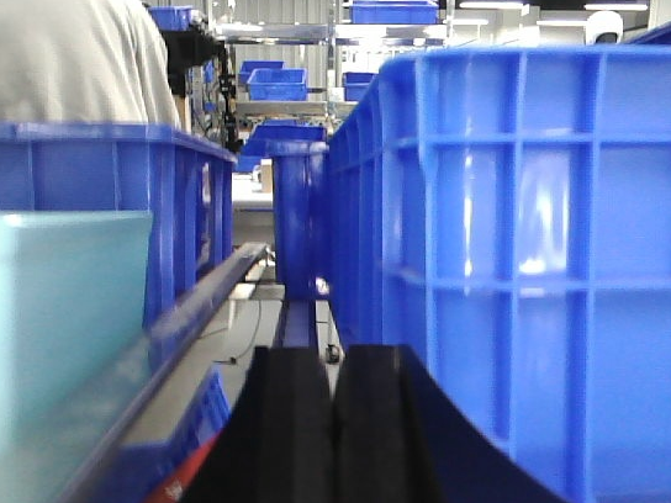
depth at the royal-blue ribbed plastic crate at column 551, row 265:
23.4 centimeters
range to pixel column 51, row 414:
30.2 centimeters
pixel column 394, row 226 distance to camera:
26.5 centimeters
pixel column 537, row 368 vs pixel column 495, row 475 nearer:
pixel column 495, row 475
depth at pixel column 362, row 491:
7.9 centimeters
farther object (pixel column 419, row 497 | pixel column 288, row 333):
pixel column 288, row 333
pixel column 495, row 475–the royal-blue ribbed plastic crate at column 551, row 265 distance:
17.0 centimeters
